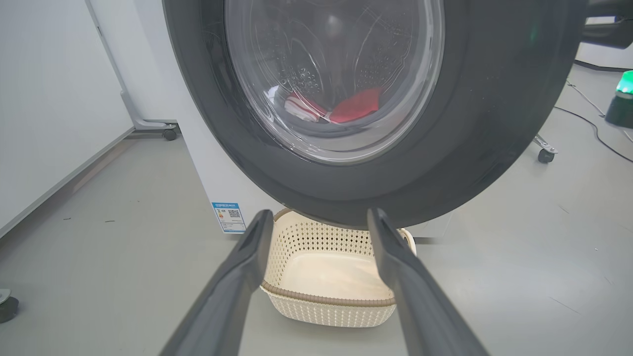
the cream basket at (331,312) depth estimate (cm) = 41.7
closest between the washing machine at (207,163) and the spot at pixel (136,67) = washing machine at (207,163)
the spot at pixel (439,327) depth estimate (cm) = 5.8
measured distance the cream basket at (331,312) to the washing machine at (207,163) (cm) = 39.1
closest to lens, the spot at pixel (407,267) or the spot at pixel (99,329) = spot at pixel (407,267)
